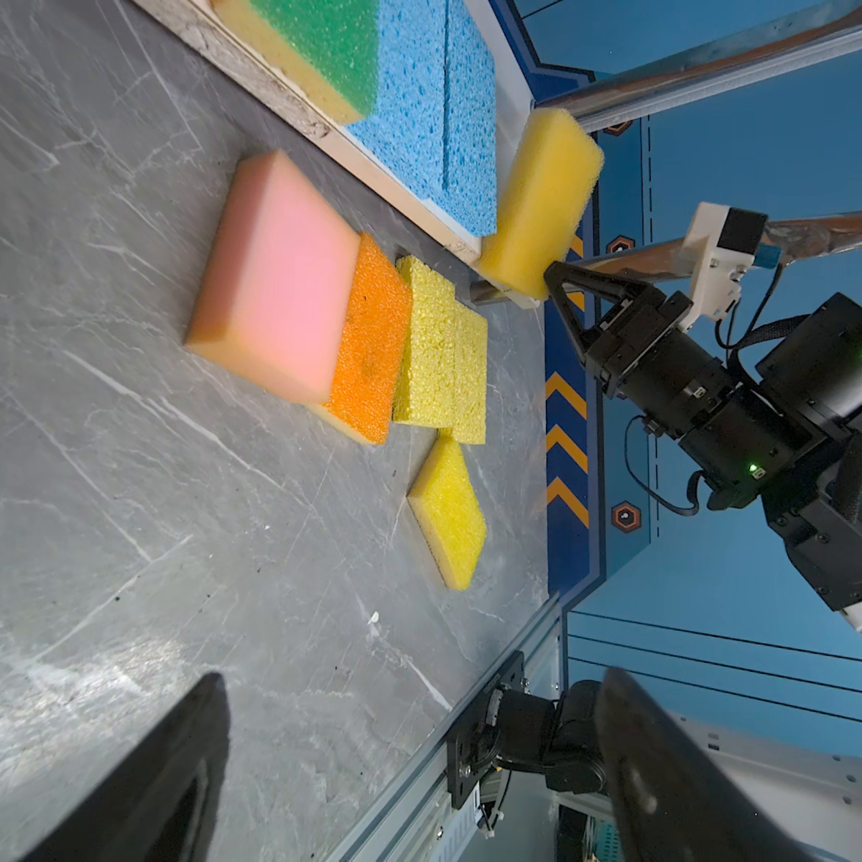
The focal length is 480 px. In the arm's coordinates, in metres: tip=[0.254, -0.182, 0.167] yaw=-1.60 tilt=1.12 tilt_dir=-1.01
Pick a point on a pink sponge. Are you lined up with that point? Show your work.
Pink sponge: at (282, 264)
Going straight down, the gripper lands at: (29, 592)
Gap right in the image ≈ 0.085 m
Gap up in the image ≈ 0.132 m
Image right, in the arm's axes = (cos(yaw), sin(yaw)) = (cos(-1.60), sin(-1.60)) = (-0.029, -1.000)
Image up, in the arm's axes = (-sin(yaw), cos(yaw)) = (1.000, -0.029)
Move = gap right * image right + gap up * image up = 0.085 * (-0.029, -1.000) + 0.132 * (1.000, -0.029) = (0.130, -0.089) m
Target = tip + move = (0.254, -0.182) + (0.130, -0.089) = (0.384, -0.271) m
Length of the move = sqrt(0.130^2 + (-0.089)^2) = 0.158 m
Lined up (within 0.02 m)? 0.158 >= 0.02, so no
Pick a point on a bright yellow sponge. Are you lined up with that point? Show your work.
Bright yellow sponge: at (426, 393)
Going straight down, the gripper lands at: (29, 592)
Gap right in the image ≈ 0.255 m
Gap up in the image ≈ 0.091 m
Image right, in the arm's axes = (cos(yaw), sin(yaw)) = (cos(-1.60), sin(-1.60)) = (-0.029, -1.000)
Image up, in the arm's axes = (-sin(yaw), cos(yaw)) = (1.000, -0.029)
Move = gap right * image right + gap up * image up = 0.255 * (-0.029, -1.000) + 0.091 * (1.000, -0.029) = (0.084, -0.258) m
Target = tip + move = (0.254, -0.182) + (0.084, -0.258) = (0.338, -0.440) m
Length of the move = sqrt(0.084^2 + (-0.258)^2) = 0.271 m
Lined up (within 0.02 m)? 0.271 >= 0.02, so no
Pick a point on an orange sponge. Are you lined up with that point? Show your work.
Orange sponge: at (354, 411)
Going straight down, the gripper lands at: (29, 592)
Gap right in the image ≈ 0.158 m
Gap up in the image ≈ 0.071 m
Image right, in the arm's axes = (cos(yaw), sin(yaw)) = (cos(-1.60), sin(-1.60)) = (-0.029, -1.000)
Image up, in the arm's axes = (-sin(yaw), cos(yaw)) = (1.000, -0.029)
Move = gap right * image right + gap up * image up = 0.158 * (-0.029, -1.000) + 0.071 * (1.000, -0.029) = (0.066, -0.160) m
Target = tip + move = (0.254, -0.182) + (0.066, -0.160) = (0.320, -0.342) m
Length of the move = sqrt(0.066^2 + (-0.160)^2) = 0.173 m
Lined up (within 0.02 m)? 0.173 >= 0.02, so no
